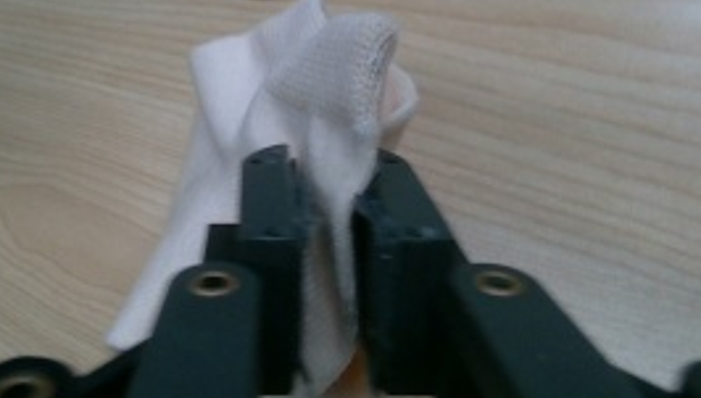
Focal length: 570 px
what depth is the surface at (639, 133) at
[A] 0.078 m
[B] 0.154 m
B
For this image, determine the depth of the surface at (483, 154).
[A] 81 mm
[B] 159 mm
B
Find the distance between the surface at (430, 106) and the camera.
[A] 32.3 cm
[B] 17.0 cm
B
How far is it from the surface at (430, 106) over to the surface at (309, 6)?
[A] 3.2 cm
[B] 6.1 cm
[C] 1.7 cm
B
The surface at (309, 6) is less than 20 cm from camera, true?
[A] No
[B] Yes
B
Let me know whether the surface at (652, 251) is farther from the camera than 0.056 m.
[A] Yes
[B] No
A
